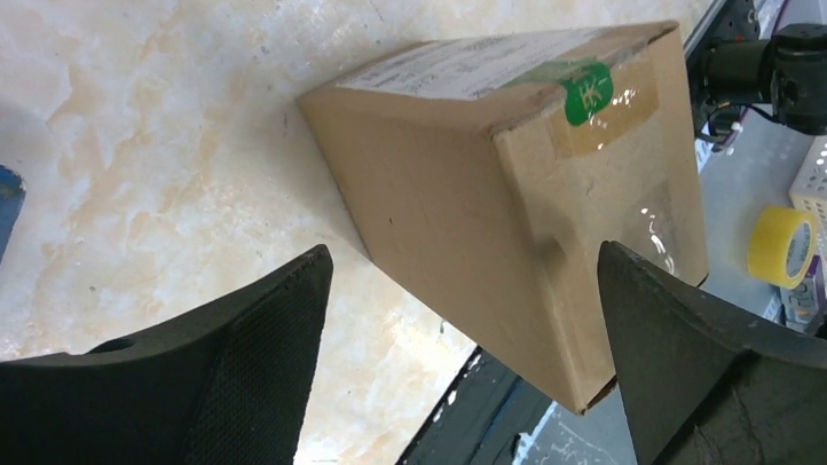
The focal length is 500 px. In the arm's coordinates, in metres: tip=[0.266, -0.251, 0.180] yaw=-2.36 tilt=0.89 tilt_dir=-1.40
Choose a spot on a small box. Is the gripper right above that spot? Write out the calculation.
Small box: at (478, 214)
Where the gripper would land: (296, 180)
Offset right in the picture ≈ 0.013 m
Offset up in the picture ≈ 0.008 m (as if seen from straight overhead; perspective puts the point's pixel below the landing spot)
Picture right, in the arm's axes = (cos(yaw), sin(yaw)) = (cos(-2.36), sin(-2.36)) = (-0.710, -0.704)
Picture up, in the arm's axes = (-sin(yaw), cos(yaw)) = (0.704, -0.710)
Move = offset right × picture right + offset up × picture up = 0.013 × (-0.710, -0.704) + 0.008 × (0.704, -0.710) = (-0.004, -0.015) m
Target = tip + move = (0.266, -0.251) + (-0.004, -0.015) = (0.262, -0.266) m
Length of the move = √((-0.004)² + (-0.015)²) = 0.016 m
Lined up (within 0.02 m)? 0.016 < 0.02, so yes
